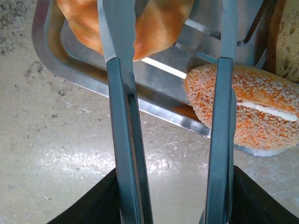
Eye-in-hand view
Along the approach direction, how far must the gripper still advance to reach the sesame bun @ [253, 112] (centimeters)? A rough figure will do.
6 cm
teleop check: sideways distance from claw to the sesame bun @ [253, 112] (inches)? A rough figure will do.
right 2 in
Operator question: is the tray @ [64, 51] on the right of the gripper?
no
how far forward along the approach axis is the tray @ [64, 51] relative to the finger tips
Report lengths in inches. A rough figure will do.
5 in
